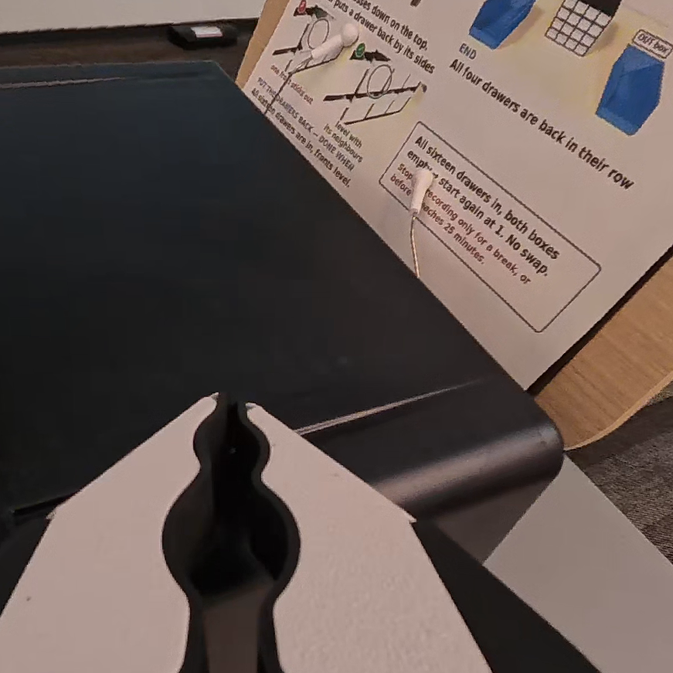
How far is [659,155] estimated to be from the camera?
26.6cm

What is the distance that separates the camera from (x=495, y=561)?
393 mm

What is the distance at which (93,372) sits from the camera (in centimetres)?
15.7

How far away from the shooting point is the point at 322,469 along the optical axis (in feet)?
0.34

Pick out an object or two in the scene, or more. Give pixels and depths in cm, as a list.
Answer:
- instruction sheet (624, 35): 28.0 cm

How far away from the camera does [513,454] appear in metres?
0.17

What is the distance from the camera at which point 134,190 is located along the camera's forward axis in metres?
0.23
